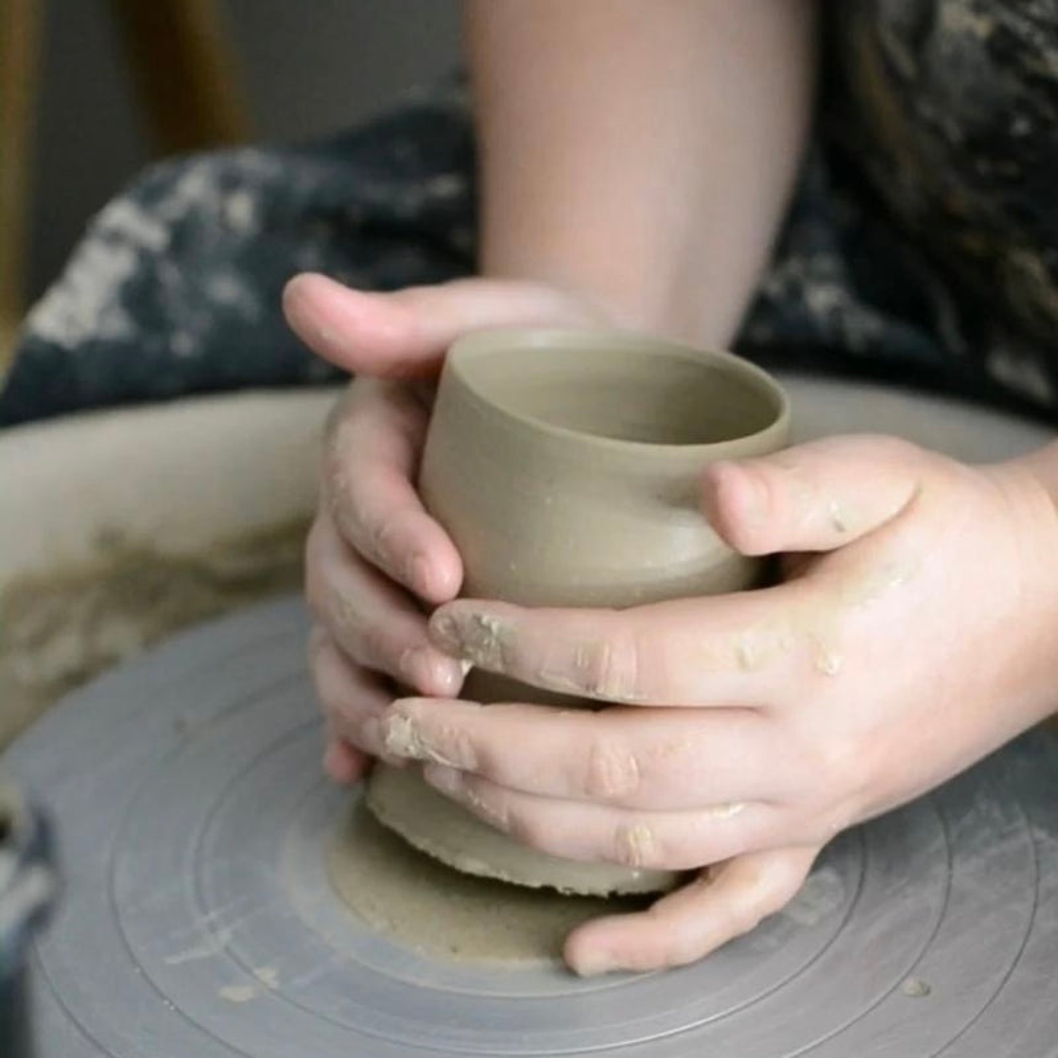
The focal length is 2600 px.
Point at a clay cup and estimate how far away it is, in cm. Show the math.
Position in the image: (574, 520)
Opposite edges: (467, 869), (634, 337)
Size in pixels = √((634 - 467)² + (869 - 337)²) = 558 px
Real size ≈ 11.5 cm
Distance = focal length × real size / size in pixels = 2600 × 11.5 / 558 = 53.6 cm
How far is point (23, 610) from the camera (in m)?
0.716
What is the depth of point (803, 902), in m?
0.564
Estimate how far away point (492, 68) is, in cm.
70.4
